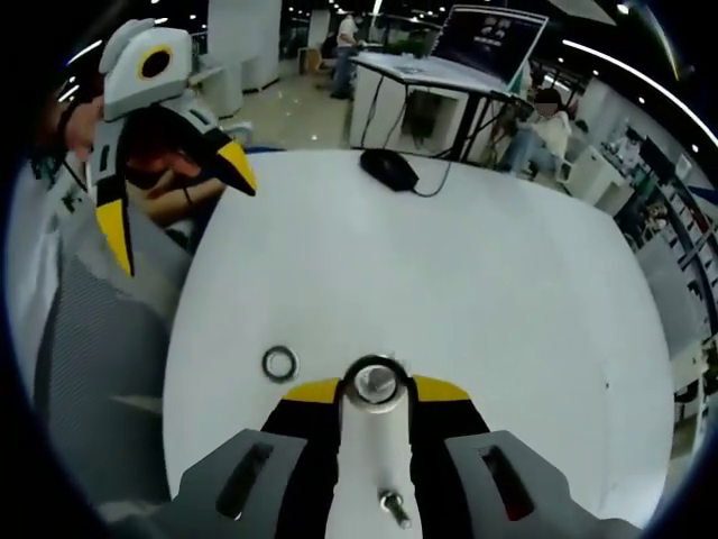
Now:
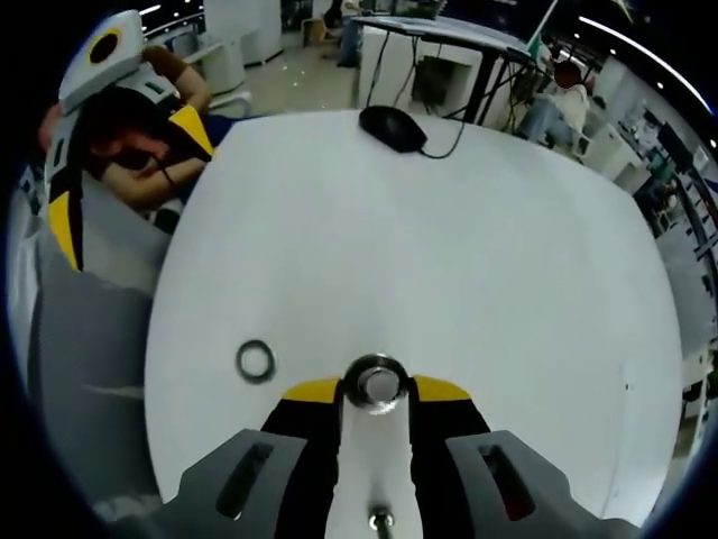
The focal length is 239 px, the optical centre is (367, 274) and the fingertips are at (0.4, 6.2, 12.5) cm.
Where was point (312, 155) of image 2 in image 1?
[321, 192]
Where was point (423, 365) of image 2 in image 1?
[421, 366]
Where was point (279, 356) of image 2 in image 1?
[301, 359]
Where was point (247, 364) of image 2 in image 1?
[272, 366]
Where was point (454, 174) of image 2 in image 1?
[444, 209]
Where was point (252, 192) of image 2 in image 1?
[271, 220]
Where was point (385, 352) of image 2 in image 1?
[387, 353]
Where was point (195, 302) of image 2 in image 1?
[219, 313]
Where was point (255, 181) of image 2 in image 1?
[273, 211]
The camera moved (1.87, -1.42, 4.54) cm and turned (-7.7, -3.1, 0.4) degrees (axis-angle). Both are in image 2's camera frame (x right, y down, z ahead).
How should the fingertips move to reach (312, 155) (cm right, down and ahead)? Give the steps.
In image 1: (321, 192)
Lens distortion: too large to triangulate
Estimated depth ~ 27.1 cm
Right of the camera ~ -7.1 cm
Down from the camera ~ -15.1 cm
From the fingertips = (right, down, depth) - fingertips = (-7.1, -15.1, 27.1) - (0.4, 6.2, 12.5) = (-7.5, -21.3, 14.6) cm
Between the fingers? no
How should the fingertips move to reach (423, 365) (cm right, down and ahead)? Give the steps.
In image 1: (421, 366)
Lens distortion: small
Corrected for the turn = (421, 366) rotated by (7.7, 3.1, -0.4) degrees = (433, 331)
Shift in y = 331 - 365 = -34 px
Pixels from centre = 331 - 274 = 57 px
Depth = (focal length * move down - pixels from centre * move ahead) / shift = (239 * (-1.42) - 57 * 4.54) / (-34) = (-339.38 - 258.78) / (-34) = -598.16 / (-34) = 17.6 cm
Right of the camera ~ 4.4 cm
Down from the camera ~ 7.2 cm
From the fingertips = (right, down, depth) - fingertips = (4.4, 7.2, 17.6) - (0.4, 6.2, 12.5) = (4.0, 1.0, 5.1) cm
Between the fingers? no
